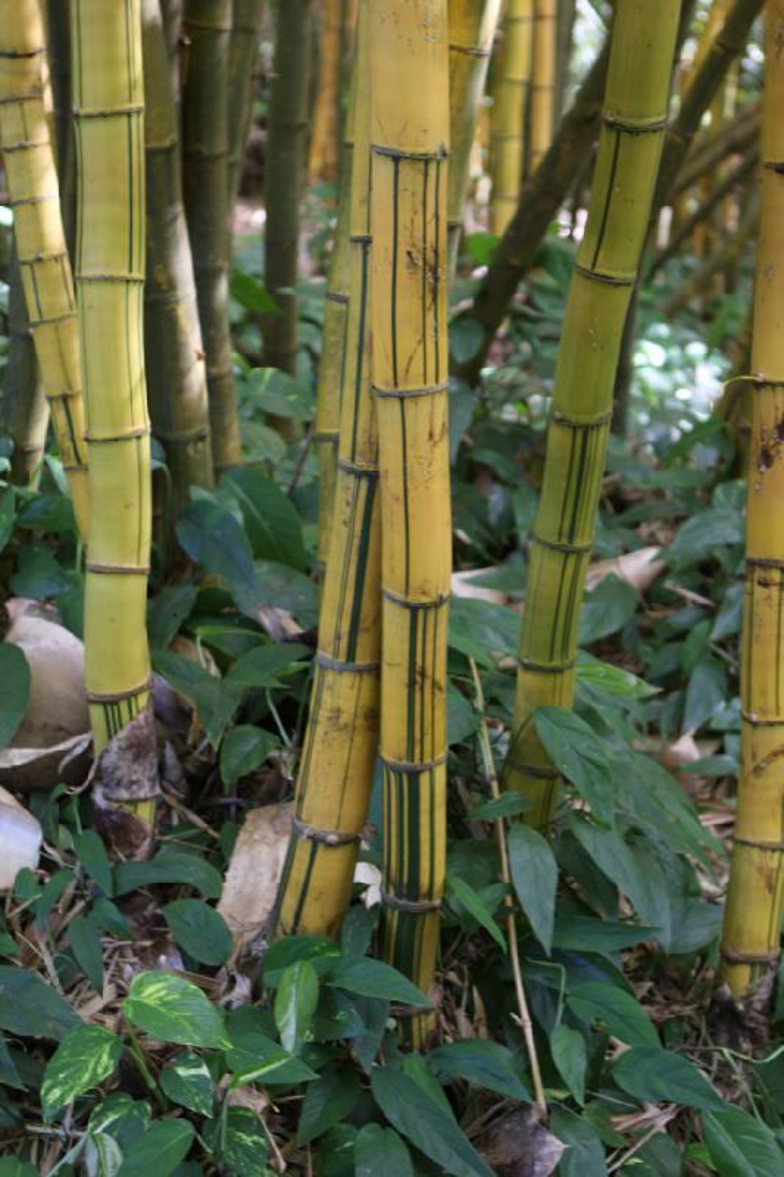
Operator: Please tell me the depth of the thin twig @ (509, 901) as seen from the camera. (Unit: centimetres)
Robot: Its depth is about 217.9 cm.
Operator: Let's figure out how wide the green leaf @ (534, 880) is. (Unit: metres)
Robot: Probably around 0.048 m.
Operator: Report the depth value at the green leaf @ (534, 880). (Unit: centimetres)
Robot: Roughly 212.8 cm from the viewpoint.
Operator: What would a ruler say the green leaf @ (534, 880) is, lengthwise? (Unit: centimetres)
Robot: Approximately 14.5 cm.
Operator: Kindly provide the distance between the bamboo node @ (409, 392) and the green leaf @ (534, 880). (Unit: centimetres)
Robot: approx 59.2 cm
